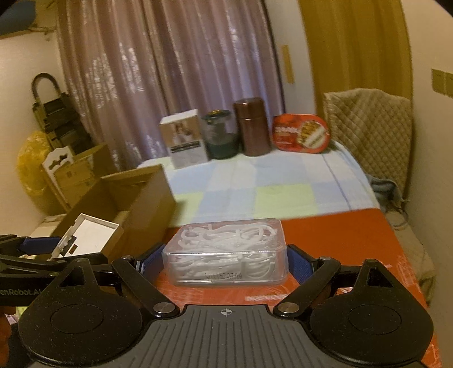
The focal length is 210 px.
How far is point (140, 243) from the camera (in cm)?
37.1
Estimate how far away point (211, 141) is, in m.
0.730
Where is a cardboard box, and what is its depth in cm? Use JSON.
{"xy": [180, 129], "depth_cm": 69.1}
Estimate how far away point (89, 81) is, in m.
1.428
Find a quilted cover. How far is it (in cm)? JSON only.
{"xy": [371, 122], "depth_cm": 63.4}
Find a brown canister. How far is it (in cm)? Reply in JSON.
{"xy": [250, 111], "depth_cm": 65.4}
